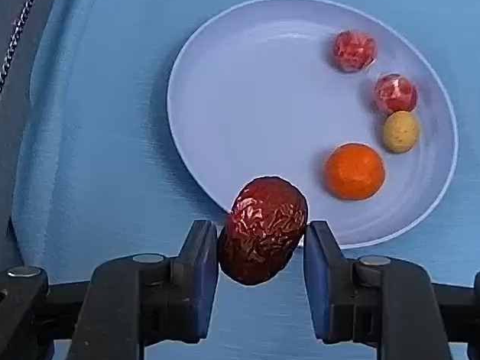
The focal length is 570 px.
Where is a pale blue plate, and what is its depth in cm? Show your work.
Position in the image: (248, 89)
Opposite edges: (171, 71), (457, 160)
Apparent size = √((457 - 171)² + (160 - 71)²) = 300 px
Real size ≈ 20.1 cm
Distance from the camera = focal length × real size / apparent size = 570 × 20.1 / 300 = 38.2 cm
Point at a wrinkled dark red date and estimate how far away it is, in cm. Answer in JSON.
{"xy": [262, 229], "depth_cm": 14.4}
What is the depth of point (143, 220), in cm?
32.9
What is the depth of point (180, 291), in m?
0.101
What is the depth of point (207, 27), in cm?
39.5
